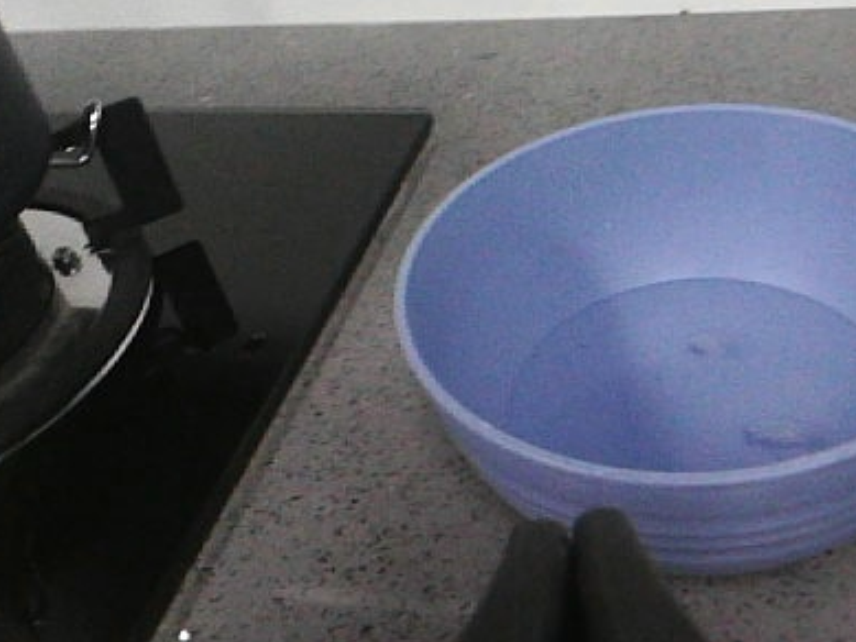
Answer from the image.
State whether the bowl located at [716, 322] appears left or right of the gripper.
right
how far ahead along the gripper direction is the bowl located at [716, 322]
8.3 inches
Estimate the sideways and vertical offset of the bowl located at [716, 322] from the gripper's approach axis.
1.8 inches right and 2.0 inches down
